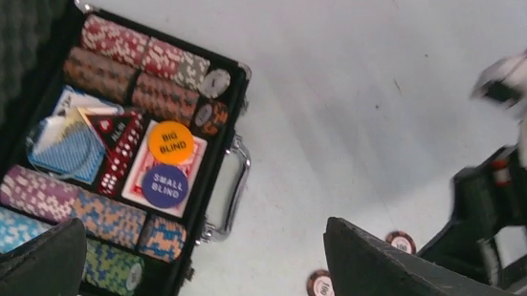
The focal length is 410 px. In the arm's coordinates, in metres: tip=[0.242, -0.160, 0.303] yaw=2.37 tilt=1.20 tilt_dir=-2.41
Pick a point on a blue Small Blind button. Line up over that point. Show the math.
Blue Small Blind button: pixel (164, 187)
Where the gripper would land: (159, 280)
Offset right in the image ≈ 0.003 m
Offset up in the image ≈ 0.093 m
Image right, in the arm's axes = (cos(yaw), sin(yaw)) = (cos(2.37), sin(2.37)) = (-0.717, 0.697)
Image up, in the arm's axes = (-sin(yaw), cos(yaw)) = (-0.697, -0.717)
Move = offset right × image right + offset up × image up = 0.003 × (-0.717, 0.697) + 0.093 × (-0.697, -0.717) = (-0.067, -0.065) m
New position = tip + move = (0.242, -0.160) + (-0.067, -0.065) = (0.175, -0.225) m
Length of the move = √((-0.067)² + (-0.065)²) = 0.093 m
Lined up to begin with (within 0.02 m)? 0.093 ≥ 0.02, so no
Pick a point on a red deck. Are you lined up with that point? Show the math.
Red deck: pixel (132, 178)
Where the gripper would land: (159, 280)
Offset right in the image ≈ -0.031 m
Offset up in the image ≈ 0.102 m
Image right, in the arm's axes = (cos(yaw), sin(yaw)) = (cos(2.37), sin(2.37)) = (-0.717, 0.697)
Image up, in the arm's axes = (-sin(yaw), cos(yaw)) = (-0.697, -0.717)
Move = offset right × image right + offset up × image up = -0.031 × (-0.717, 0.697) + 0.102 × (-0.697, -0.717) = (-0.049, -0.095) m
New position = tip + move = (0.242, -0.160) + (-0.049, -0.095) = (0.193, -0.255) m
Length of the move = √((-0.049)² + (-0.095)²) = 0.107 m
Lined up (within 0.02 m)? 0.107 ≥ 0.02, so no
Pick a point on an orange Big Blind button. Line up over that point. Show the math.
Orange Big Blind button: pixel (170, 141)
Where the gripper would land: (159, 280)
Offset right in the image ≈ 0.008 m
Offset up in the image ≈ 0.143 m
Image right, in the arm's axes = (cos(yaw), sin(yaw)) = (cos(2.37), sin(2.37)) = (-0.717, 0.697)
Image up, in the arm's axes = (-sin(yaw), cos(yaw)) = (-0.697, -0.717)
Move = offset right × image right + offset up × image up = 0.008 × (-0.717, 0.697) + 0.143 × (-0.697, -0.717) = (-0.105, -0.097) m
New position = tip + move = (0.242, -0.160) + (-0.105, -0.097) = (0.137, -0.257) m
Length of the move = √((-0.105)² + (-0.097)²) = 0.143 m
Lined up to begin with (within 0.02 m)? 0.143 ≥ 0.02, so no
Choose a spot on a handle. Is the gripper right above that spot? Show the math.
Handle: pixel (230, 187)
Where the gripper would land: (159, 280)
Offset right in the image ≈ 0.079 m
Offset up in the image ≈ 0.104 m
Image right, in the arm's axes = (cos(yaw), sin(yaw)) = (cos(2.37), sin(2.37)) = (-0.717, 0.697)
Image up, in the arm's axes = (-sin(yaw), cos(yaw)) = (-0.697, -0.717)
Move = offset right × image right + offset up × image up = 0.079 × (-0.717, 0.697) + 0.104 × (-0.697, -0.717) = (-0.129, -0.020) m
New position = tip + move = (0.242, -0.160) + (-0.129, -0.020) = (0.113, -0.180) m
Length of the move = √((-0.129)² + (-0.020)²) = 0.131 m
Lined up (within 0.02 m)? 0.131 ≥ 0.02, so no
